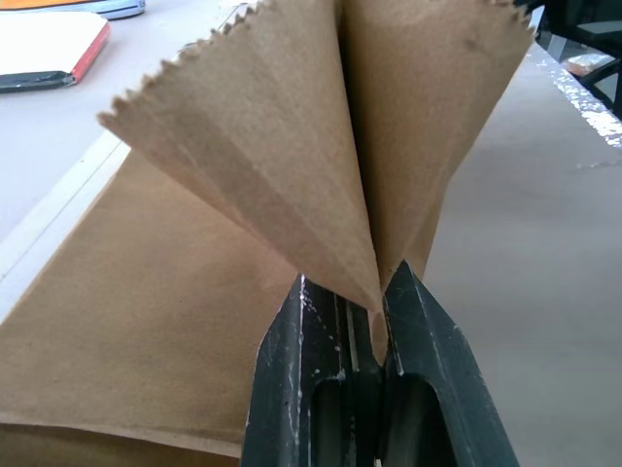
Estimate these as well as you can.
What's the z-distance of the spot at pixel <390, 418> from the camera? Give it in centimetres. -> 6.0 centimetres
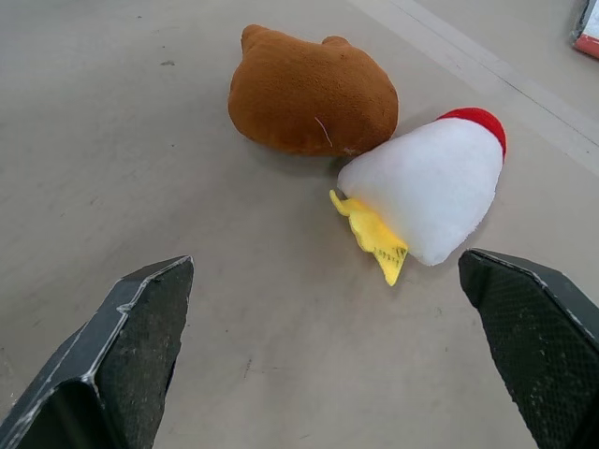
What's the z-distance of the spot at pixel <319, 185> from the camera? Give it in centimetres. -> 20.9 centimetres
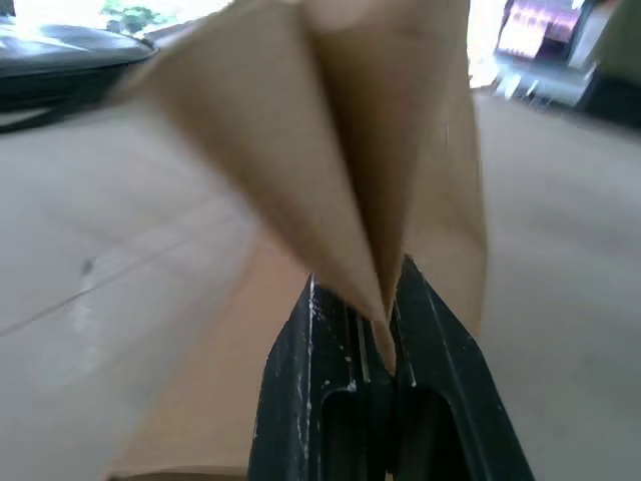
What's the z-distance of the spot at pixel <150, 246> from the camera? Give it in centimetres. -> 22.5 centimetres
